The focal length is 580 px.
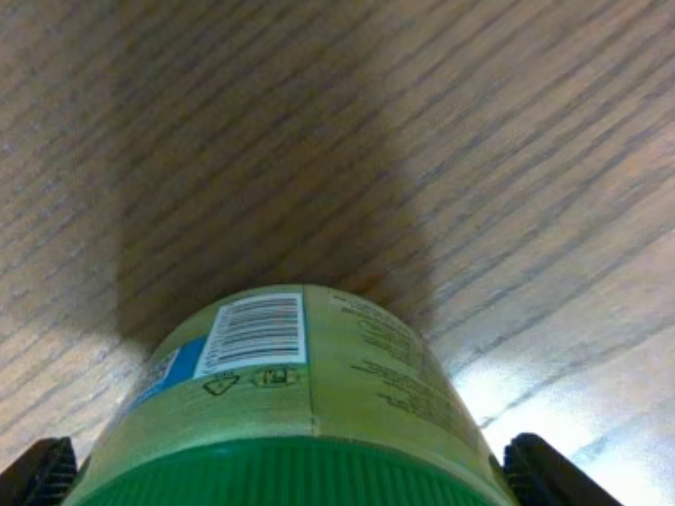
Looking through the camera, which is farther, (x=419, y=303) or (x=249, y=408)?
(x=419, y=303)

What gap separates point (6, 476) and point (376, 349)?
0.06m

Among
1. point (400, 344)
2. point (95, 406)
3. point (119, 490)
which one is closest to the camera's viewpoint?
point (119, 490)

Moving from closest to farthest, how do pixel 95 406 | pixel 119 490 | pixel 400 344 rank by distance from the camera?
pixel 119 490
pixel 400 344
pixel 95 406

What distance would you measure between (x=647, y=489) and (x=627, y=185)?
69mm

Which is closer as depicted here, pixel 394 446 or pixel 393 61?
pixel 394 446

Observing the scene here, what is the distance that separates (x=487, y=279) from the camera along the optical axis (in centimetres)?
12.3

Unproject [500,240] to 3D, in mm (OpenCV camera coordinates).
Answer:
(33, -2, 121)

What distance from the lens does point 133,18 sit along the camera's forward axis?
0.11 m

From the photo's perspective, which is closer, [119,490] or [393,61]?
[119,490]

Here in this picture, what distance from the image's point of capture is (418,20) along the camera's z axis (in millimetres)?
114

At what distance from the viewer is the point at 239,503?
59 mm

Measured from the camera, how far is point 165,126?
0.12 m

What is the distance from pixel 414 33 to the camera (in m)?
0.11

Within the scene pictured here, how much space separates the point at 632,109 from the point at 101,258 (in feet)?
0.36

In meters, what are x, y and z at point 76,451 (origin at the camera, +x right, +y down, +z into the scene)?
(-0.060, 0.046, 0.128)

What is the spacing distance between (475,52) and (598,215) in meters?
0.04

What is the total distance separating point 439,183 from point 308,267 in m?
0.03

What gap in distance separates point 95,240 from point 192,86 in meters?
0.04

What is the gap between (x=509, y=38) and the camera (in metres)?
0.11

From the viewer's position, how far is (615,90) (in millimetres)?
117

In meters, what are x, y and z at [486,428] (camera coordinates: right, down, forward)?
(0.033, 0.039, 0.129)

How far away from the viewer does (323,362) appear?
0.08m
